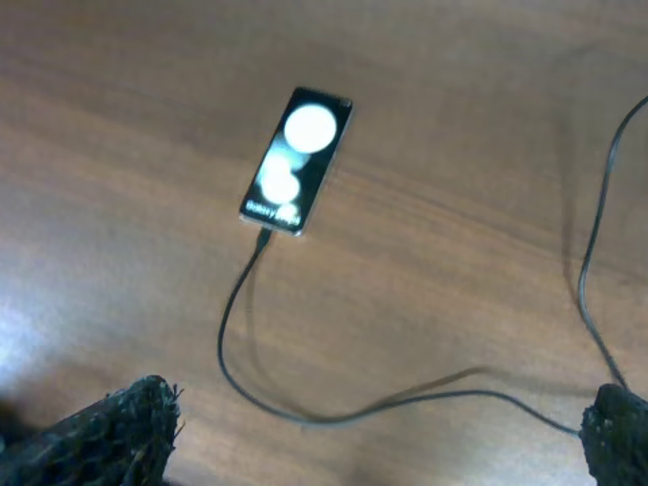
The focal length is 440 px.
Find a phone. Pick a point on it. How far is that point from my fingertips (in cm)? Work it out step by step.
Where the fingertips would meet: pixel (384, 403), depth ≈ 9.5 cm
Phone: pixel (312, 126), depth ≈ 48.3 cm
Forward = object depth - fingertip depth = 48.3 - 9.5 = 38.8 cm
Right of the fingertips ≈ -8.0 cm
Down from the fingertips ≈ -16.3 cm
Total distance = √(forward² + right² + down²) = √(38.8² + (-8.0)² + (-16.3)²) = 42.8 cm
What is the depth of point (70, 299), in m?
0.43
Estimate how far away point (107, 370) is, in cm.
41.4
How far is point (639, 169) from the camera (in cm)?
47.4
